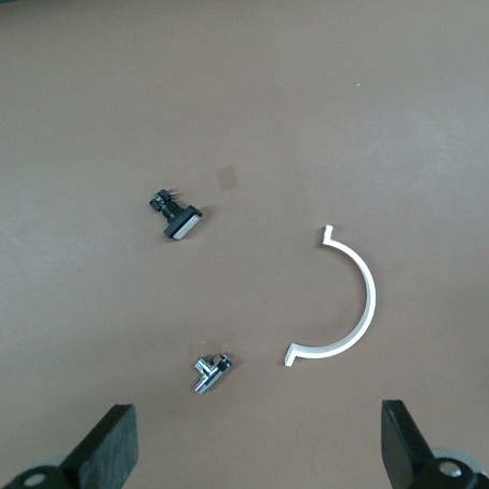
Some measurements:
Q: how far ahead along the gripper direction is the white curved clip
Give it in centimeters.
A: approximately 39.4 centimeters
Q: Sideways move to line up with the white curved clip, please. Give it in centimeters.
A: 2.3 centimeters to the right
